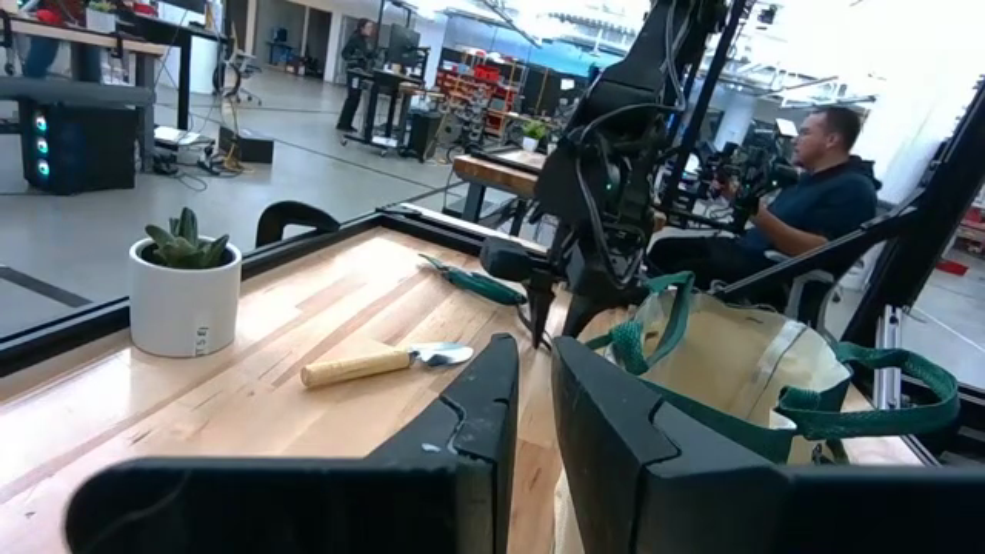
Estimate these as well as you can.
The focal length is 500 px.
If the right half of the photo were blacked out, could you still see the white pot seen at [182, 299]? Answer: yes
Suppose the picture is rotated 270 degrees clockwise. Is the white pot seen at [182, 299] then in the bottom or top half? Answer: bottom
